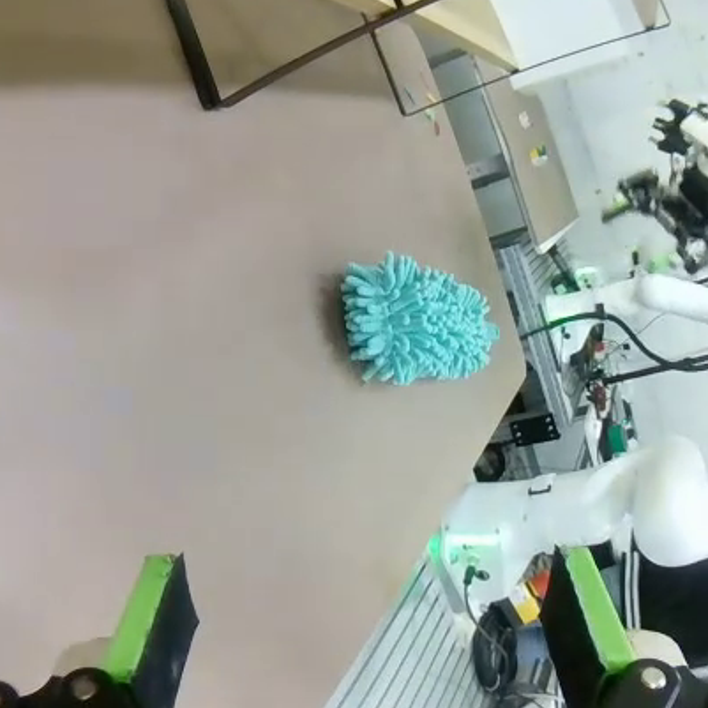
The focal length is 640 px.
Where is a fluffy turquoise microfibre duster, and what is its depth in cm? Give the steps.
Position in the image: (415, 323)
Endpoints: (413, 259), (427, 377)
Apparent size = √((427 − 413)² + (377 − 259)²) = 119 px
Physical size ≈ 11.4 cm
Depth = focal length × physical size / apparent size = 640 × 11.4 / 119 = 61.3 cm
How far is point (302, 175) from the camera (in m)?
0.53
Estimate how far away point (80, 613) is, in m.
0.27
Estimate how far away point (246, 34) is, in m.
0.49
